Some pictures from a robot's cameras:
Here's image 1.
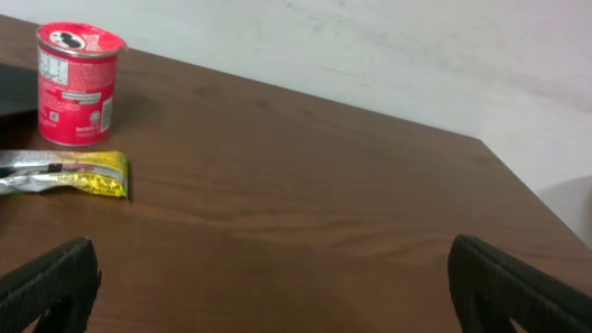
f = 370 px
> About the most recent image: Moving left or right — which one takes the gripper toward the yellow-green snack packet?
Left
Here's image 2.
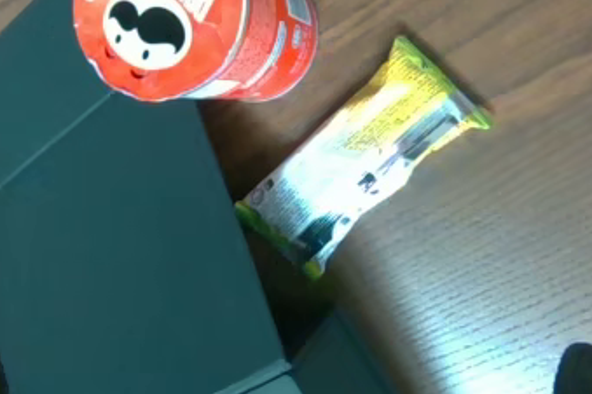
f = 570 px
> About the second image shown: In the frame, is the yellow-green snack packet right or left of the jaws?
Right
